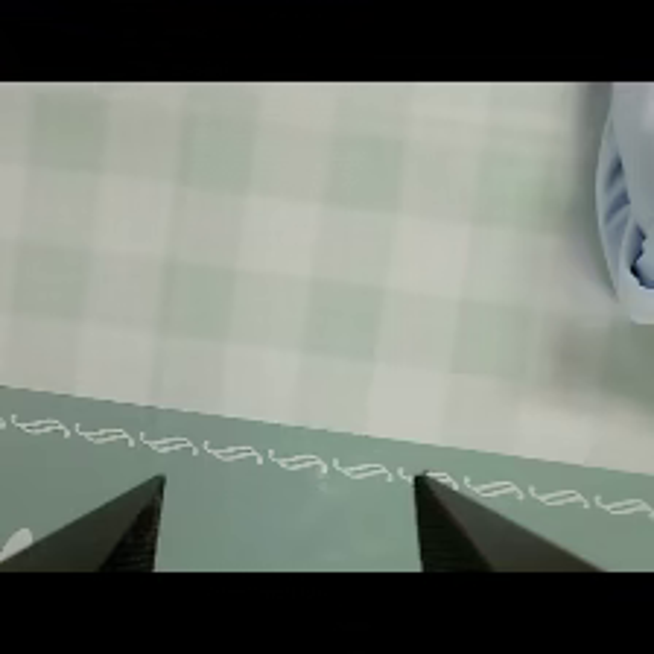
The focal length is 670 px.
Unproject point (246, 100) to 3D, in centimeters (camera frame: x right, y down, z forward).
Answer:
(-1.9, -13.7, 34.9)

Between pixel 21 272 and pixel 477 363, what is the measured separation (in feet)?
0.805

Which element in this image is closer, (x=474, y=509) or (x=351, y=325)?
(x=474, y=509)

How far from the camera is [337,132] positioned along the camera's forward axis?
1.148ft

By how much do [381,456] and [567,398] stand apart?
10.4cm

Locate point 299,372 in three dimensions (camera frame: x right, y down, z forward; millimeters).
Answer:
(8, 5, 356)

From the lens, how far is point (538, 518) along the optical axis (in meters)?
0.360

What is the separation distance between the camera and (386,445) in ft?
1.175

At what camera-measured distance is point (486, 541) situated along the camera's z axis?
0.148 m

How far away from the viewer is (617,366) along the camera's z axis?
1.165ft

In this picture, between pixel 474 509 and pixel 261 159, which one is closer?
pixel 474 509

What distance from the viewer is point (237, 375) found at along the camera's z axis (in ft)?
1.170

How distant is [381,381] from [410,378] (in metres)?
0.016

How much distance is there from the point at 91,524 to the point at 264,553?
0.220m

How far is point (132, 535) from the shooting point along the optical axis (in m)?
0.162

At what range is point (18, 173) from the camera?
34.9cm

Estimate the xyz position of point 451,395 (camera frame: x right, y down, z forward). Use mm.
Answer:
(89, 17, 356)

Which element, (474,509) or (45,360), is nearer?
(474,509)

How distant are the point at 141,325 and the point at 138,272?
0.091ft

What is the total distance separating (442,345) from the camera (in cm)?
35.5

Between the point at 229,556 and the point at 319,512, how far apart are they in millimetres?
55
